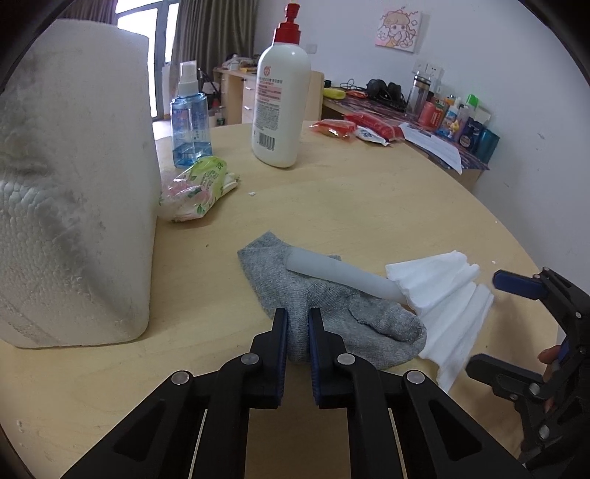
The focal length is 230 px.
**Question:** How far away from the viewer does the cloth at (442, 295) sit (inches)? Tell me briefly.
**Answer:** Somewhere near 5.5 in.

**Question:** How far from the camera would you say the grey sock is (inches)? Tell me briefly.
**Answer:** About 5.1 in.

**Question:** distance camera the tall lotion bottle
(Unit: inches) Tell me briefly.
**Answer:** Estimated at 7.6 in.

**Question:** Is it the case that the point at (143, 90) lies farther from the camera than the point at (438, 97)?
**Answer:** No

**Question:** Find the round wooden table. Give the pixel, then the depth in inches.
**Answer:** (350, 206), 8.8 in

